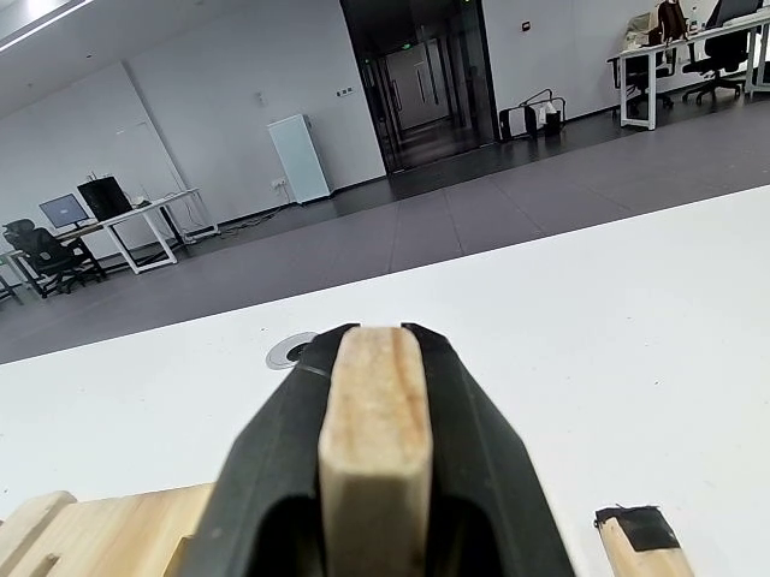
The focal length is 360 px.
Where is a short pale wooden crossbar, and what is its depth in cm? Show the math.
Pixel: (374, 421)
Opposite edges: (318, 451), (432, 451)
Apparent size = 432 - 318 = 114 px
True size ≈ 1.9 cm
Depth = focal length × true size / apparent size = 360 × 1.9 / 114 = 6.0 cm
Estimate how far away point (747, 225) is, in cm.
31.7
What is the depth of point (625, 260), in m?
0.322
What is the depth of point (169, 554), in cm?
16.3
